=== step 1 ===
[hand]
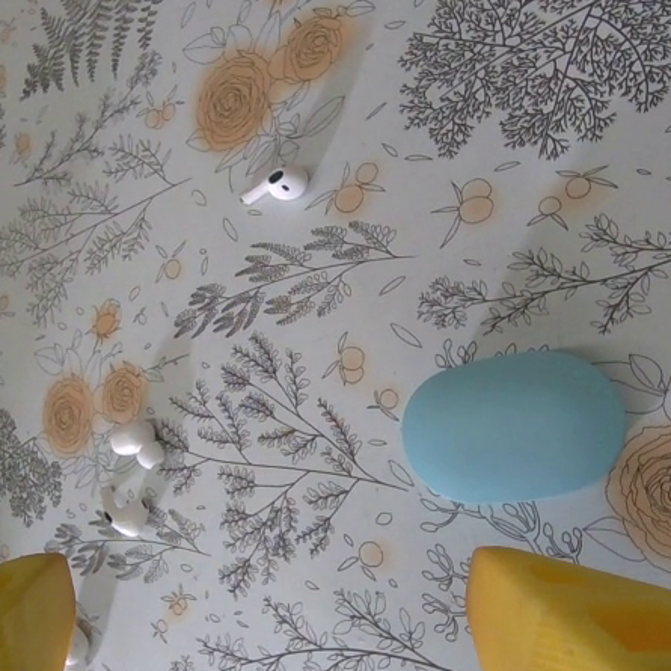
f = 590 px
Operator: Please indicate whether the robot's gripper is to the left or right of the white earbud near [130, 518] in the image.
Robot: Right
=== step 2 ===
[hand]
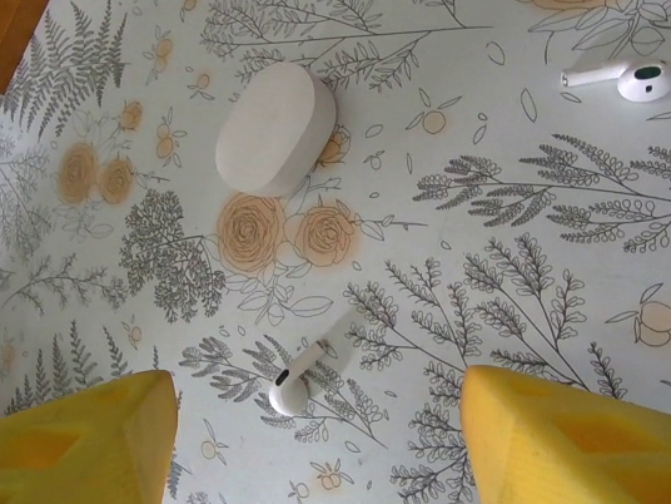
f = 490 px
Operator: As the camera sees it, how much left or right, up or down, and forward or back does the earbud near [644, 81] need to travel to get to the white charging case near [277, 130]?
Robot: 0.115 m to the left / 0.007 m down / 0.055 m forward
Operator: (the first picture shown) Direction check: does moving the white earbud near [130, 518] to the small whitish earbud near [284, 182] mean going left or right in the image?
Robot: Right
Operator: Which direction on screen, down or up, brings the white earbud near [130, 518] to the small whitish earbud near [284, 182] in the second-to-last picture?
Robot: Up
